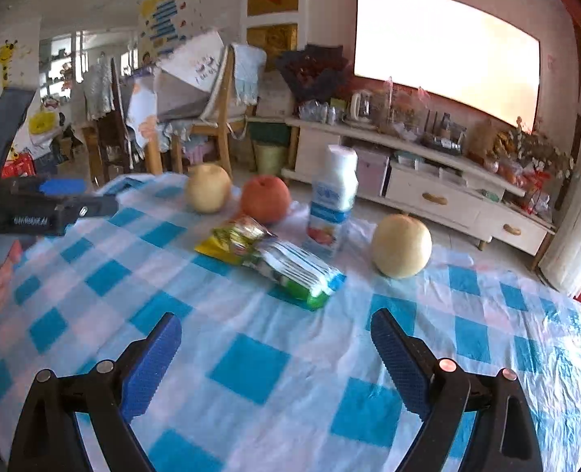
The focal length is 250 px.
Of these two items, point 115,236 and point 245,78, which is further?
point 245,78

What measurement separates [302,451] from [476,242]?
155.9cm

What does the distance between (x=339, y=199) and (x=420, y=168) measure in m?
1.15

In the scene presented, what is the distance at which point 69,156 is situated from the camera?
2249 millimetres

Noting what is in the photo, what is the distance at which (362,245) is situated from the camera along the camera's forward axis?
0.35 m

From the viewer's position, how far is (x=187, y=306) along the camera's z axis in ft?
0.79

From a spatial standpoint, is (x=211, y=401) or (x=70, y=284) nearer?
(x=211, y=401)

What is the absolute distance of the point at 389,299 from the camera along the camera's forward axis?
0.882 feet

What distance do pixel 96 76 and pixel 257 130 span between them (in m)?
1.12

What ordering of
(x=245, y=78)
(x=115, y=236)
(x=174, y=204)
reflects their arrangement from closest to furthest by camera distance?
1. (x=115, y=236)
2. (x=174, y=204)
3. (x=245, y=78)

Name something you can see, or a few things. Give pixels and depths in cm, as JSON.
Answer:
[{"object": "bottle", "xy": [332, 199], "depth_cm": 28.8}, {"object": "checked tablecloth", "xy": [251, 370], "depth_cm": 19.1}]

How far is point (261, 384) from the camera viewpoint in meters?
0.18

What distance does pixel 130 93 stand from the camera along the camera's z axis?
1.02m

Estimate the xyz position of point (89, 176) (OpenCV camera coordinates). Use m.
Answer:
(-1.937, -0.610, 1.794)

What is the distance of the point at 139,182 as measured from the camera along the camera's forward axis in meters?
0.50

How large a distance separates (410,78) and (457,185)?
668 mm

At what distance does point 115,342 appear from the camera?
18.7 cm

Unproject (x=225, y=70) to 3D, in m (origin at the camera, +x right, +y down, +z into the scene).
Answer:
(-0.339, -0.904, 1.109)
